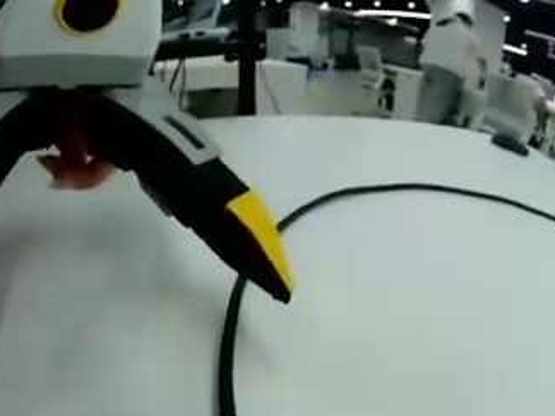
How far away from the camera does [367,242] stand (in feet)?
0.85

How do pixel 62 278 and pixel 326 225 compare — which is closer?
pixel 62 278

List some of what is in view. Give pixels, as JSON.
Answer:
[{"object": "cable", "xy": [226, 336]}]

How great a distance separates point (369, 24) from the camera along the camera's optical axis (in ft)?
17.21

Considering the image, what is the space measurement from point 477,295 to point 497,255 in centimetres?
7.8

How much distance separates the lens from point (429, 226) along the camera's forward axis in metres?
0.30

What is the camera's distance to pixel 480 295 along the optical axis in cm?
21.6

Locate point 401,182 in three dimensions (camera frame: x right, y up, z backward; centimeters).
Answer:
(13.6, 3.3, -38.5)

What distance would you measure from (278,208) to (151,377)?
0.600 ft

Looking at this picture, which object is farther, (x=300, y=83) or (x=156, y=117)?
(x=300, y=83)

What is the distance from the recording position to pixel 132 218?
0.27 m

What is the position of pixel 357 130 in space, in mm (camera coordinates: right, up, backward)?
(132, 132, -589)

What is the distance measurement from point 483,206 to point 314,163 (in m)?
0.20

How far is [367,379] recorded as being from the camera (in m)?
0.15

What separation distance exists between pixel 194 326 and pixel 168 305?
22 mm

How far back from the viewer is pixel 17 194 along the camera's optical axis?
0.32m

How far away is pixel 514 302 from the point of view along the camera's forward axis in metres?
0.21

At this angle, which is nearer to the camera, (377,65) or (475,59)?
(475,59)
